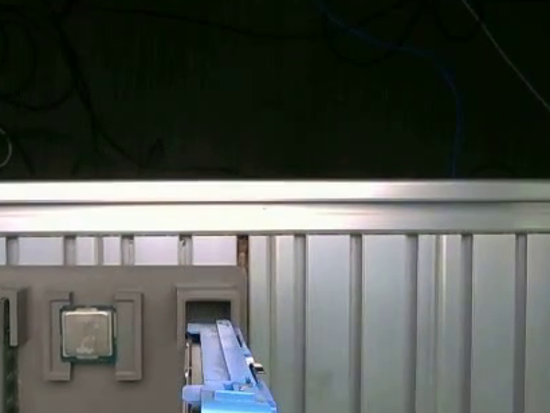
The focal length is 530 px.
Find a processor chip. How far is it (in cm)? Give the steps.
Position in the image: (86, 326)
Edge pixels: (87, 307), (87, 361)
Size in the image = 361 - 307 = 54 px
True size ~ 3.6 cm
Distance from the camera = focal length * true size / size in the image = 530 * 3.6 / 54 = 35.3 cm
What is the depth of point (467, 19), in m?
1.21
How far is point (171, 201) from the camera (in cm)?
36.9
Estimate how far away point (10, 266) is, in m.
0.36
